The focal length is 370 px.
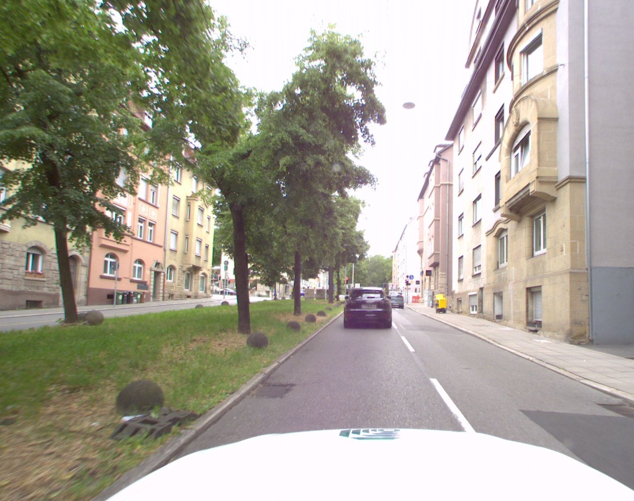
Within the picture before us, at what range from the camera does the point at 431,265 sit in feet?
120

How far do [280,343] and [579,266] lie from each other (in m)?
9.78

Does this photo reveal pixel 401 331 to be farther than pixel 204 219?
No

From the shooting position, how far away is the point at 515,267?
15825mm

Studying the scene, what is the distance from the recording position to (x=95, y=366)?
5.85 metres

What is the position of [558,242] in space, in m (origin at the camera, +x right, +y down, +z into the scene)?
(8.47, -0.31, 12.16)

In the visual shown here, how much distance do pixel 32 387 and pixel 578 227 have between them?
13.8 metres

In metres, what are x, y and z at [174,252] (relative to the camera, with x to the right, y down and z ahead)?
(-13.03, 0.33, 37.23)

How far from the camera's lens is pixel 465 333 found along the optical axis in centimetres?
1435

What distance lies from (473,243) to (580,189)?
1172 centimetres

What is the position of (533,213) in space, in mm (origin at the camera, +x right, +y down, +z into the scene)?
(9002, -1511, 14635)

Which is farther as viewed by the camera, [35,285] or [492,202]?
[35,285]

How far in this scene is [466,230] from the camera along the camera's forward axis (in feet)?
81.9

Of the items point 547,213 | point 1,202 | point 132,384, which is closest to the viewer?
point 132,384

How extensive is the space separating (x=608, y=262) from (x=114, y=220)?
15376 mm

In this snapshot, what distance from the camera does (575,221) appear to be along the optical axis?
11.4 m

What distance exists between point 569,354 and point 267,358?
303 inches

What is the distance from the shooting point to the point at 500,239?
1884 centimetres

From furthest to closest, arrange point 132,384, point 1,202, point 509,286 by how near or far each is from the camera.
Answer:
point 509,286, point 1,202, point 132,384

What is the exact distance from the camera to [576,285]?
11.0 metres

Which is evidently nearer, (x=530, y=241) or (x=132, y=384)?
(x=132, y=384)

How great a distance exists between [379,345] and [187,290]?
33045mm

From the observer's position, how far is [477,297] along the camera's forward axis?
21162mm
